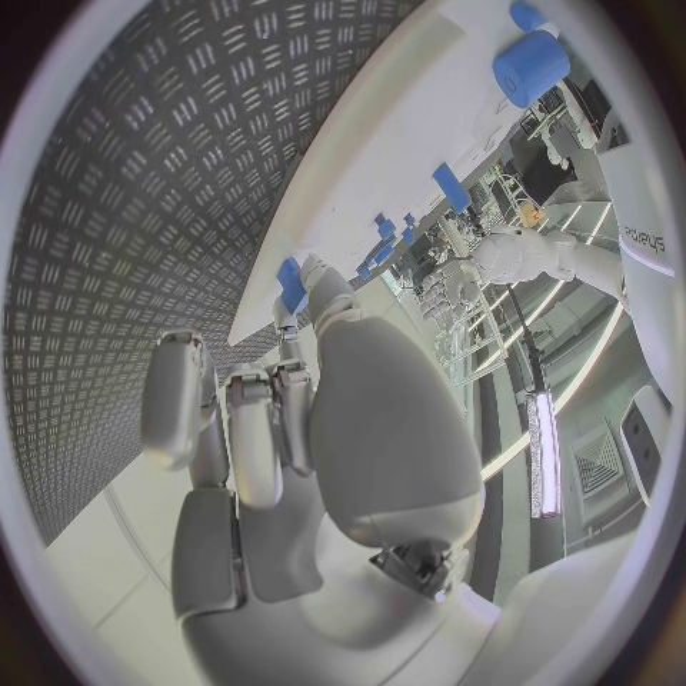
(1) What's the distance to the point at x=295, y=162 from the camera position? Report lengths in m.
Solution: Close to 0.068 m.
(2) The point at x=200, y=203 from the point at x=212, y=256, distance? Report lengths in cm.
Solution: It comes to 2.8 cm.
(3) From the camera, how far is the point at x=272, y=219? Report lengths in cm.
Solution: Looks like 8.9 cm.
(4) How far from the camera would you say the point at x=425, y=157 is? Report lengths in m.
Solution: 0.095 m or so.
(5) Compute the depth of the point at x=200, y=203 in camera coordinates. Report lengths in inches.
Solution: That's 2.0 in.
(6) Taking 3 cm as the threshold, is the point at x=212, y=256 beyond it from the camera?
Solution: Yes
